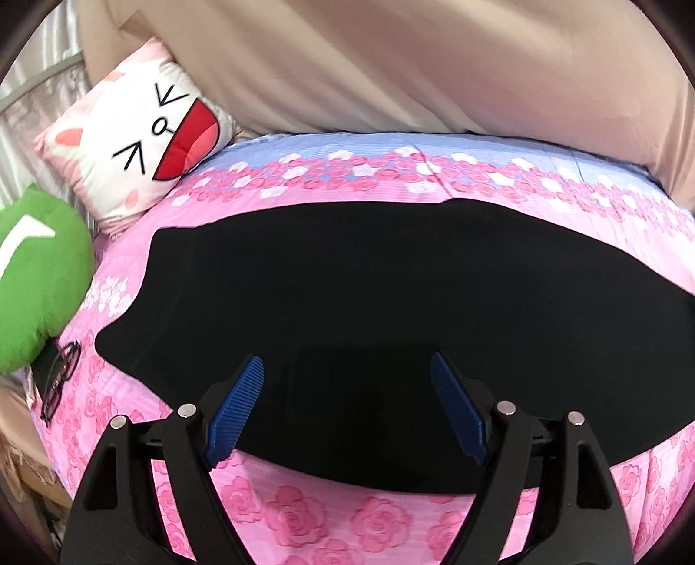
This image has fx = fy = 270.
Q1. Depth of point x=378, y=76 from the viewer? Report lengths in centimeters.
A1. 32.7 cm

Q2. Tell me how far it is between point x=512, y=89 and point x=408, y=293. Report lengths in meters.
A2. 0.356 m

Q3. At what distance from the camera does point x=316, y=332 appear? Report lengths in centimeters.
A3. 17.7 cm

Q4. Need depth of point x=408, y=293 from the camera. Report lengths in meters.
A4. 0.185 m

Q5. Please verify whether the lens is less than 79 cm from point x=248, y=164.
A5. yes

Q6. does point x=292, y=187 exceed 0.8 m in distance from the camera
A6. no

